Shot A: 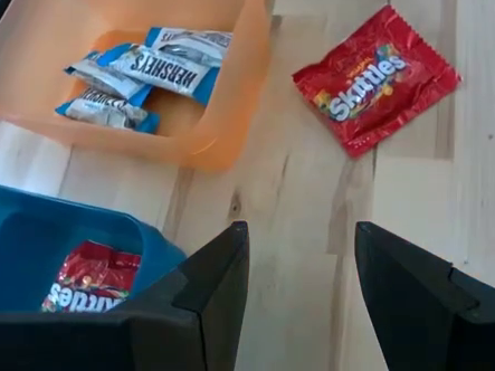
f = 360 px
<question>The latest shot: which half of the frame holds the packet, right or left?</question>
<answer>left</answer>
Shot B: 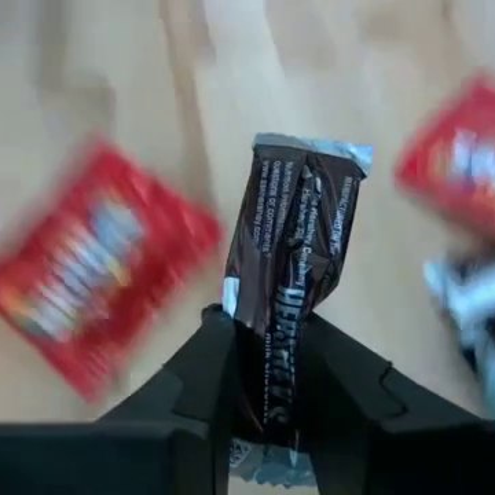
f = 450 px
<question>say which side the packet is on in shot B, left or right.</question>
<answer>left</answer>
